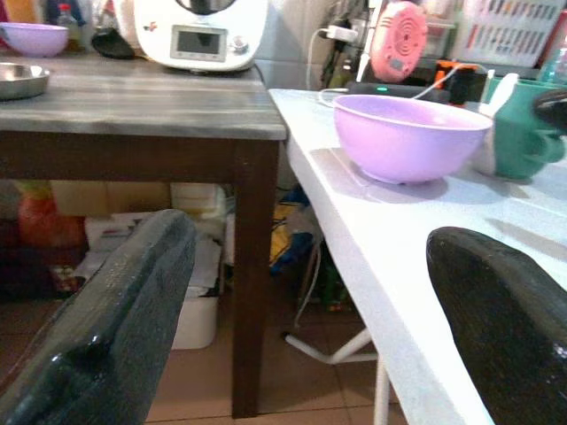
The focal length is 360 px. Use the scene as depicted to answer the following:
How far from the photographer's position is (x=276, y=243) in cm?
91.1

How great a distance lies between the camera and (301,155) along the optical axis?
41.5cm

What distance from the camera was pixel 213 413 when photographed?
0.852 metres

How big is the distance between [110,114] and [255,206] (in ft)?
0.769

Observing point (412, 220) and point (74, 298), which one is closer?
point (74, 298)

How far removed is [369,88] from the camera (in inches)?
27.01

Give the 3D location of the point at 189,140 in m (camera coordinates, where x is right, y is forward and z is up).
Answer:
(-0.129, 0.475, 0.093)

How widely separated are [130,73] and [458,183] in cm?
68.8

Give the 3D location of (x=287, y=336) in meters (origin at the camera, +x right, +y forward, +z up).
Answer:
(0.003, 1.040, -0.366)

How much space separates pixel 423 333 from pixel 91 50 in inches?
43.95

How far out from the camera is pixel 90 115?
1.492 ft

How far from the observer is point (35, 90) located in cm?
50.8

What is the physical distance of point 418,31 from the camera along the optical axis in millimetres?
741

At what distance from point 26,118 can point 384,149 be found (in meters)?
0.419

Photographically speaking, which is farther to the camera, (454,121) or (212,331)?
(212,331)

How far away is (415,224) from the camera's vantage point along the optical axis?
27.4 centimetres

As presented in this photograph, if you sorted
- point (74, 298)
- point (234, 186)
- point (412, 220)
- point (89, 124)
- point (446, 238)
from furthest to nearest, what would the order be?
point (234, 186) > point (89, 124) > point (412, 220) > point (446, 238) > point (74, 298)

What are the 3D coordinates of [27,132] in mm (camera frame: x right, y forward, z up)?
(-321, 442, 97)

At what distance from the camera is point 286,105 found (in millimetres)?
620

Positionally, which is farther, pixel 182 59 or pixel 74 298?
pixel 182 59

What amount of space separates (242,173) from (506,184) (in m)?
0.329

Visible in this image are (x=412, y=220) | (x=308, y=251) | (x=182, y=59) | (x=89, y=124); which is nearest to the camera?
(x=412, y=220)

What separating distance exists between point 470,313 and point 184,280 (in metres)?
0.069
